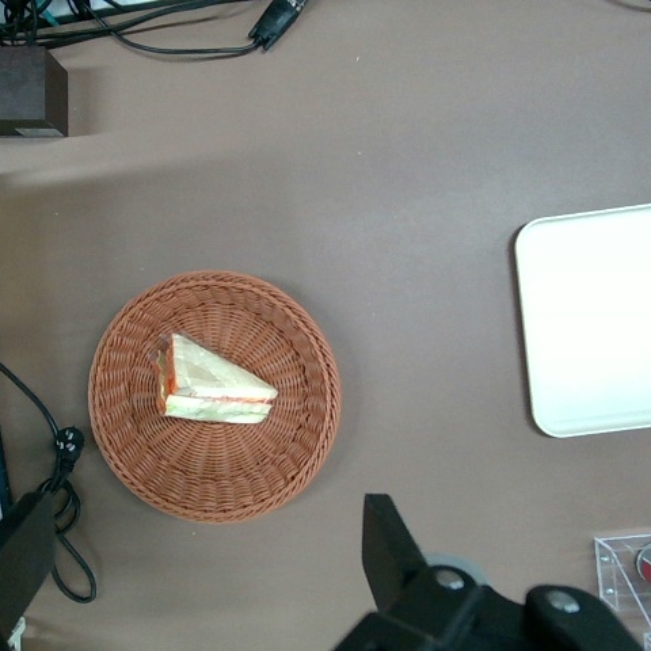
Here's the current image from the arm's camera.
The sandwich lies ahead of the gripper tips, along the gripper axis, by 38 centimeters.
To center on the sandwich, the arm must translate left.
